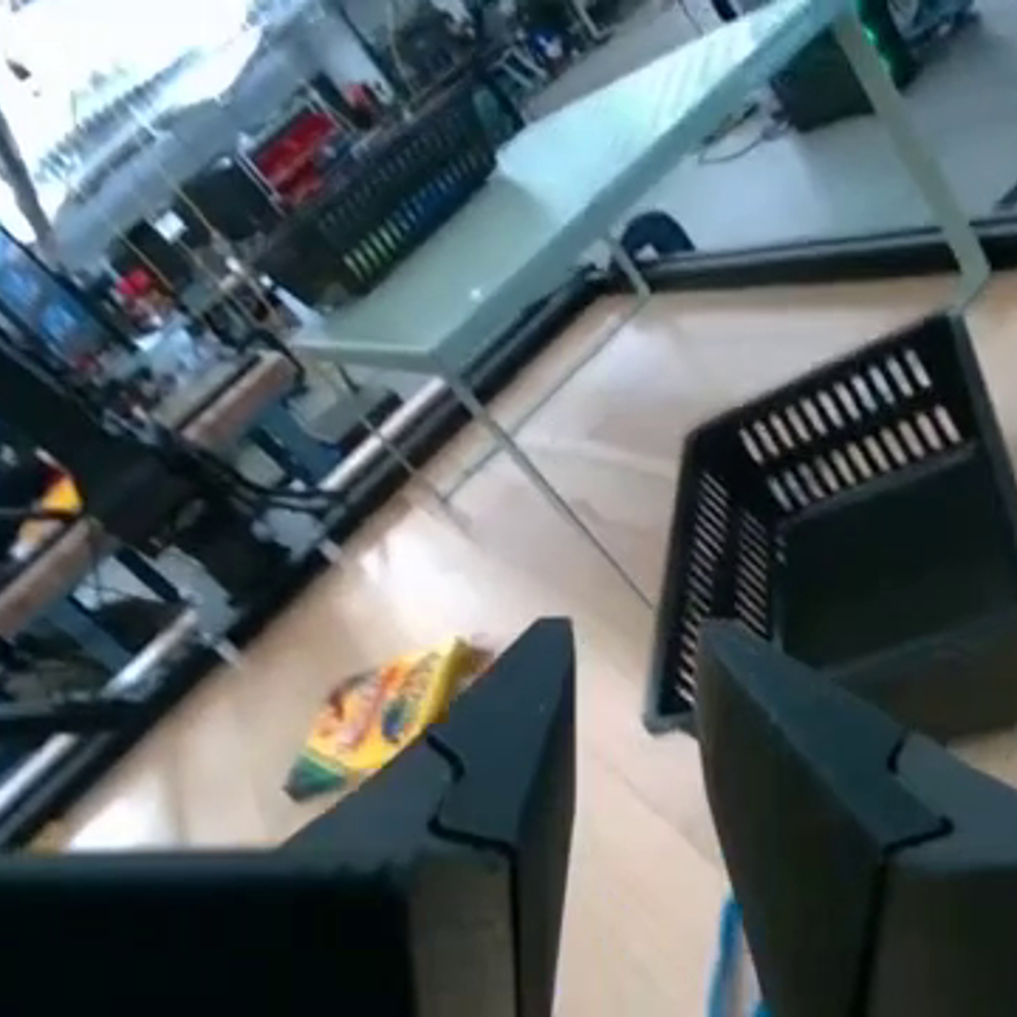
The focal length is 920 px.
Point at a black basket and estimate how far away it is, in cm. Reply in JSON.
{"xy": [340, 244], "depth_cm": 51.4}
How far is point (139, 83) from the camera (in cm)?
352.2
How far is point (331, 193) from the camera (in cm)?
51.1
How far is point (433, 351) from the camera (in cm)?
32.1
